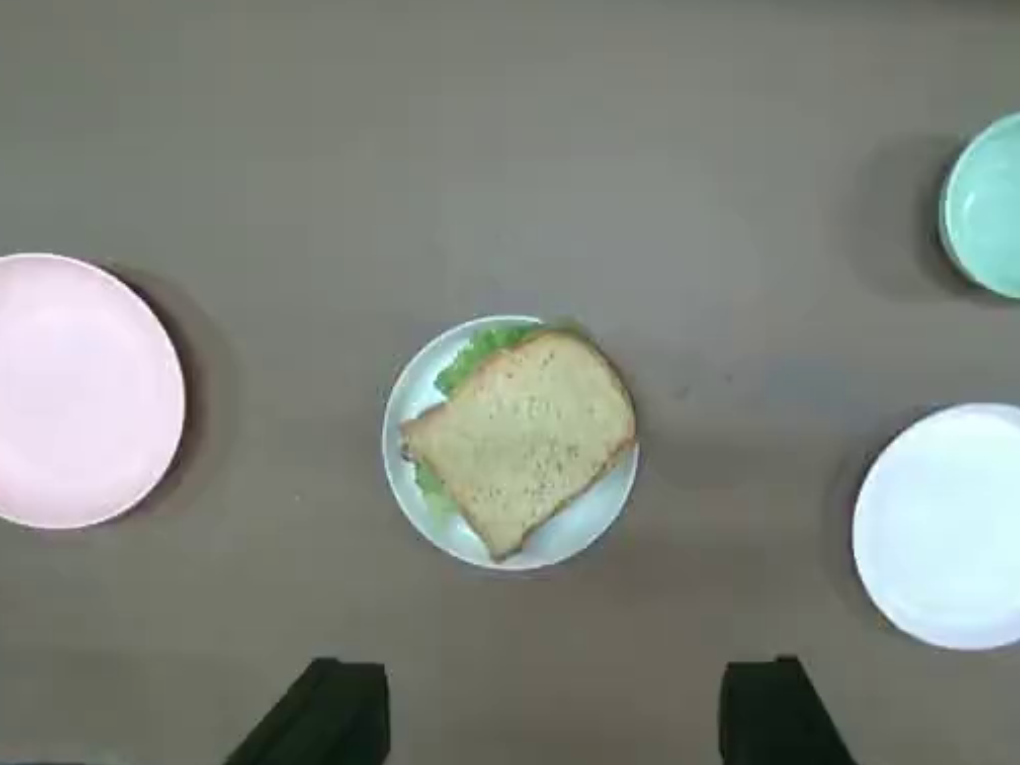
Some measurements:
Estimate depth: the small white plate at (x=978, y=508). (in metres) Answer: It's roughly 0.584 m from the lens.
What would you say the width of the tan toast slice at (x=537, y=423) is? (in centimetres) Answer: roughly 13.8 cm
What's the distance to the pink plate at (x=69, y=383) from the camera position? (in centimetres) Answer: 58.0 cm or so.
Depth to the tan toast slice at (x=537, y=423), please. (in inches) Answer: The depth is 20.3 in.
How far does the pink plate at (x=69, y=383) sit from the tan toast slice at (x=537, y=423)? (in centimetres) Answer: I get 36.3 cm.
